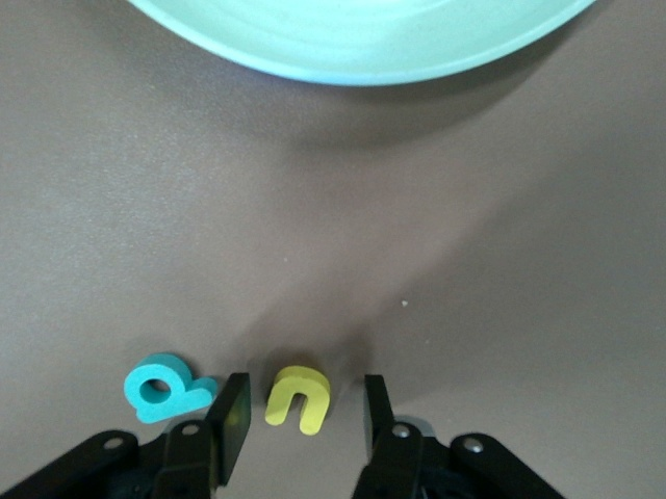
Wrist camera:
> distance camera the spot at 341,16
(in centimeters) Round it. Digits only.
13
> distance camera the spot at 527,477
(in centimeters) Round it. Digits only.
9
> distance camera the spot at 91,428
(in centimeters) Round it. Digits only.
17
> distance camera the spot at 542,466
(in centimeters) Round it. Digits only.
17
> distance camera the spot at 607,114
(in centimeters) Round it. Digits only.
14
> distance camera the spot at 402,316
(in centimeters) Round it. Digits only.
15
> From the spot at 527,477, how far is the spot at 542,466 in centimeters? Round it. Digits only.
9
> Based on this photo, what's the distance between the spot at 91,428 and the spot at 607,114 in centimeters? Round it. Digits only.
23
